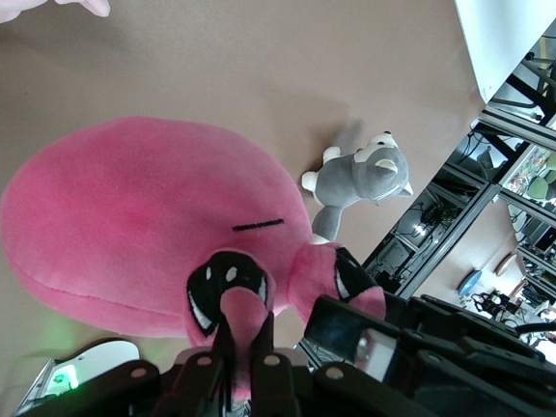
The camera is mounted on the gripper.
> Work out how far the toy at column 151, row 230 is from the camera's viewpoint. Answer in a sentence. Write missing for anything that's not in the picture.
It's roughly 18.8 cm from the lens.
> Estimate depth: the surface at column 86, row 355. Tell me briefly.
Roughly 64.8 cm from the viewpoint.
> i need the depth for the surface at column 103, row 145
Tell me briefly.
19.8 cm from the camera.
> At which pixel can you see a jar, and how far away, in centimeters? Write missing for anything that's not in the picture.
missing
